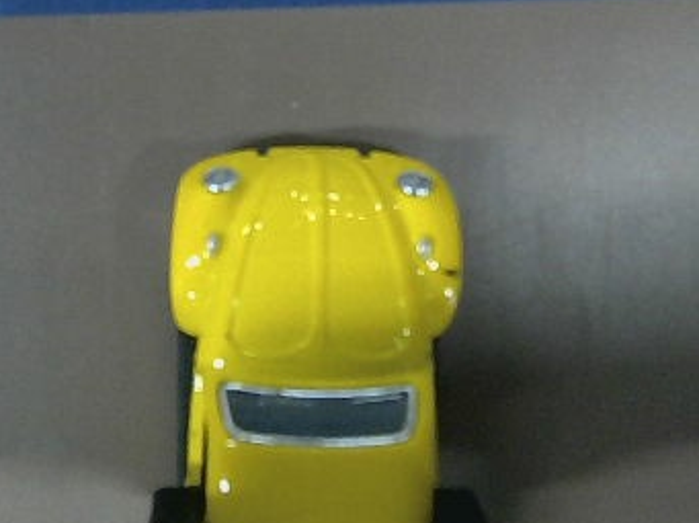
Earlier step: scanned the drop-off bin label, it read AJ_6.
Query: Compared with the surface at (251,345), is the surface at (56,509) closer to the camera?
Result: No.
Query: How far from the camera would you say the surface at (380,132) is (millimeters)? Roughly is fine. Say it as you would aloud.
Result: One hundred seventy-three millimetres.
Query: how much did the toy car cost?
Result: Can't tell from the photo.
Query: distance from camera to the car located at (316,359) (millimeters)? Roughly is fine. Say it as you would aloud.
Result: One hundred forty-five millimetres.
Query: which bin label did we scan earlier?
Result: AJ_6
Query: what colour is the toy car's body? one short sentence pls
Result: The toy car's body is yellow.
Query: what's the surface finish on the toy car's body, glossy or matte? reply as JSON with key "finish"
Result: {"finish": "glossy"}
